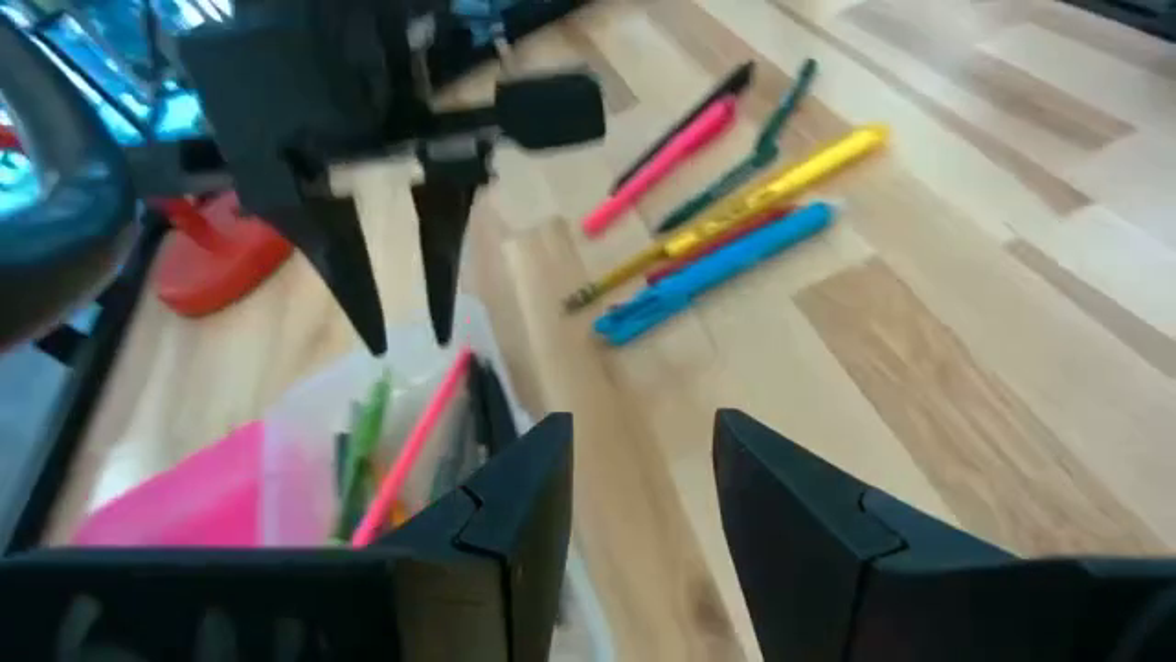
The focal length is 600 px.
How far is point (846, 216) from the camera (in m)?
0.309
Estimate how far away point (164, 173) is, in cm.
21.0
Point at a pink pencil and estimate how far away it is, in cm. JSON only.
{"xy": [386, 495], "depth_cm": 27.9}
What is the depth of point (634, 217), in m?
0.367
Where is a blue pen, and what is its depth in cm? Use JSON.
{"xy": [664, 296], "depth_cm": 30.7}
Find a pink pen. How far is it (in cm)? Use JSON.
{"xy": [712, 122], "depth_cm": 38.3}
